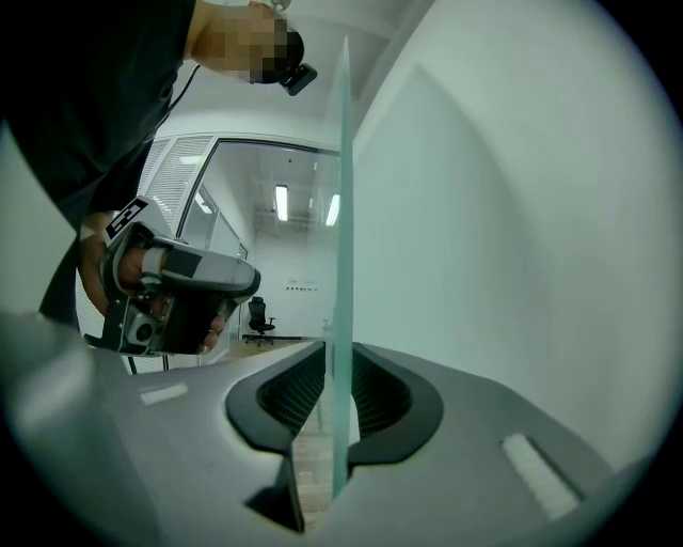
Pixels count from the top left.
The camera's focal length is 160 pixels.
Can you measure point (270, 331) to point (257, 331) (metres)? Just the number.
0.30

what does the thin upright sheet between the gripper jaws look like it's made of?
glass or clear plastic

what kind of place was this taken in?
it looks like an indoor office-type room with white walls and ceiling lights.

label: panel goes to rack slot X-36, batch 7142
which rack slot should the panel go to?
it should go to rack slot X-36.

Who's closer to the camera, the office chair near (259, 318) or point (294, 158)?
point (294, 158)

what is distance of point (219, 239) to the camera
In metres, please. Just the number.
1.81

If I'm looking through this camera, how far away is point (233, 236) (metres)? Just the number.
2.26

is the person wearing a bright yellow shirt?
no, it's dark

